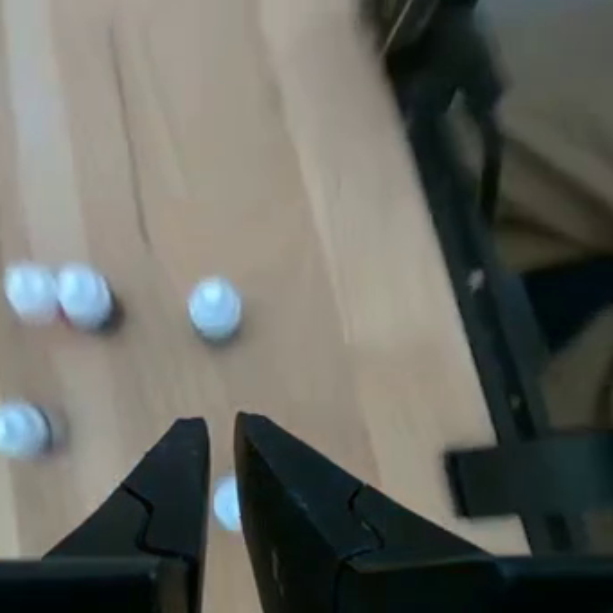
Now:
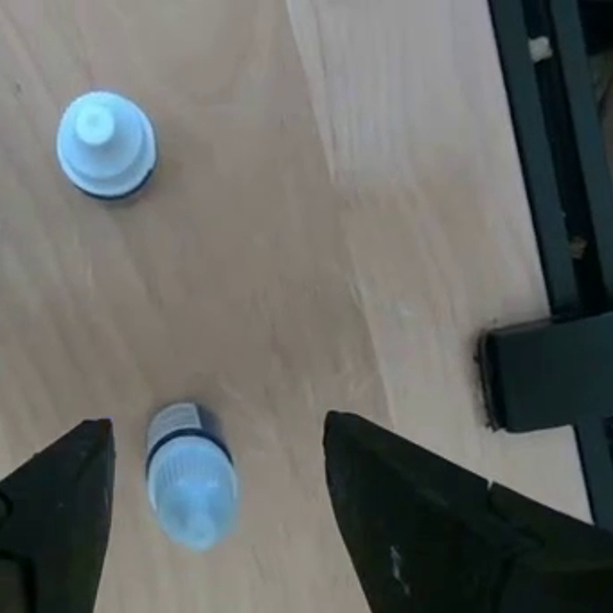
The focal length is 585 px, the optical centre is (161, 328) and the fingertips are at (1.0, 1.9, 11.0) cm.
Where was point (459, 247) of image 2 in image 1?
[430, 395]
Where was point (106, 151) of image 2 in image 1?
[216, 308]
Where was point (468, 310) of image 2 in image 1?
[438, 437]
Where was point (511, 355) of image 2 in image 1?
[466, 465]
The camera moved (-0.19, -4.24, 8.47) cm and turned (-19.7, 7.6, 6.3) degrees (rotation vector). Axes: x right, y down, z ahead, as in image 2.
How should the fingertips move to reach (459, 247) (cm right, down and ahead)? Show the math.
Match in image 1: (430, 395)
Lens distortion: small
Corrected for the turn = (430, 395) rotated by (19.7, -7.6, -6.3) degrees = (341, 167)
Shift in x = 341 - 459 = -118 px
Pixels from centre = 341 - 161 = 180 px
Depth = (focal length * move right - pixels from centre * move ahead) / shift = (585 * (-0.19) - 180 * 8.47) / (-118) = (-111.15 - 1524.6) / (-118) = -1635.75 / (-118) = 13.9 cm
Right of the camera = (x - centre x) * depth / focal length = (459 - 161) * 13.9 / 585 = 7.1 cm
Down from the camera = (y - centre y) * depth / focal length = (247 - 328) * 13.9 / 585 = -1.9 cm
Offset = (right, down, depth) - fingertips = (7.1, -1.9, 13.9) - (1.0, 1.9, 11.0) = (6.1, -3.8, 2.9) cm
Between the fingers? no
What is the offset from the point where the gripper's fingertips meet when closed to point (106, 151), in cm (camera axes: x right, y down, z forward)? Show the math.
Match in image 1: (216, 308)
Lens distortion: small
Corrected for the turn = (216, 308) rotated by (19.7, -7.6, -6.3) degrees = (124, 94)
Shift in y = 94 - 151 = -57 px
Pixels from centre = 94 - 328 = -234 px
Depth = (focal length * move down - pixels from centre * move ahead) / shift = (585 * (-4.24) - (-234) * 8.47) / (-57) = (-2480.4 - (-1981.98)) / (-57) = -498.42 / (-57) = 8.7 cm
Right of the camera = (x - centre x) * depth / focal length = (106 - 161) * 8.7 / 585 = -0.8 cm
Down from the camera = (y - centre y) * depth / focal length = (151 - 328) * 8.7 / 585 = -2.6 cm
Offset = (right, down, depth) - fingertips = (-0.8, -2.6, 8.7) - (1.0, 1.9, 11.0) = (-1.8, -4.5, -2.3) cm
Between the fingers? no
